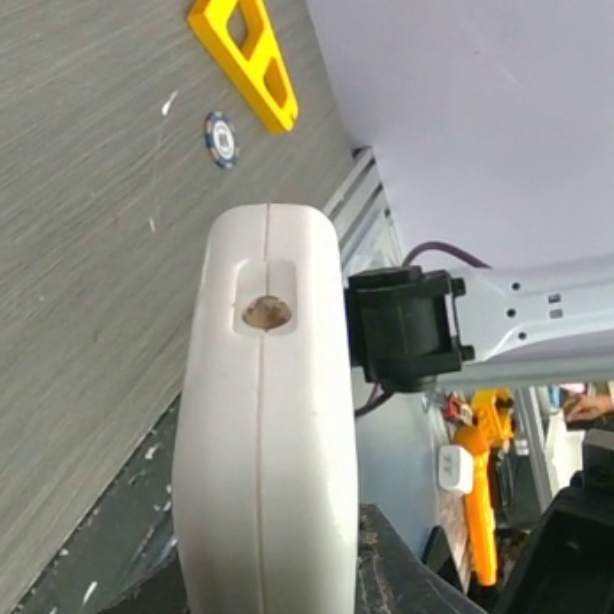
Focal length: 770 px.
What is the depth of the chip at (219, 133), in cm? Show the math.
Physical size ≈ 4.0 cm
Endpoints: (215, 112), (226, 167)
Apparent size = √((226 − 215)² + (167 − 112)²) = 56 px
Depth = focal length × physical size / apparent size = 770 × 4.0 / 56 = 55.0 cm
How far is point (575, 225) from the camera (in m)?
0.801
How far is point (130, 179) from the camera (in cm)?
46.5
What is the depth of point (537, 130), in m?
0.755
